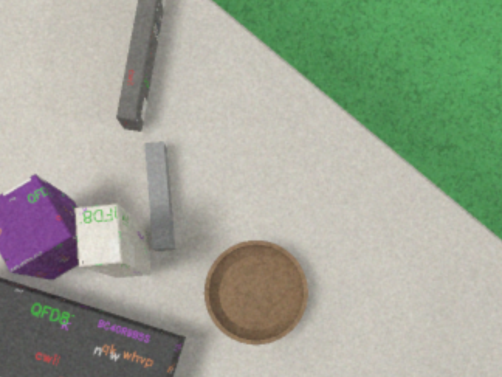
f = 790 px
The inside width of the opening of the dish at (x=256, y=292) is 0.059 meters.
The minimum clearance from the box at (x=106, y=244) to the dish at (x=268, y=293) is 0.036 meters.
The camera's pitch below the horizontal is 81°.
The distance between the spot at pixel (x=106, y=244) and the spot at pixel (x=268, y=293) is 0.143 meters.
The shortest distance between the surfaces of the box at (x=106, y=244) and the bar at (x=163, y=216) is 0.005 meters.
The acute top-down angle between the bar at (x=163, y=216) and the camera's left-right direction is 84°.
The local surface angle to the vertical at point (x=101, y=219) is 90°.
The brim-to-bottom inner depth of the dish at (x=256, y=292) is 0.013 meters.
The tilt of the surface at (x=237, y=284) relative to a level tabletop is 0°.
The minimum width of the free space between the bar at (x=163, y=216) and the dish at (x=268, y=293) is 0.027 meters.
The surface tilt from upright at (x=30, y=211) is 90°.
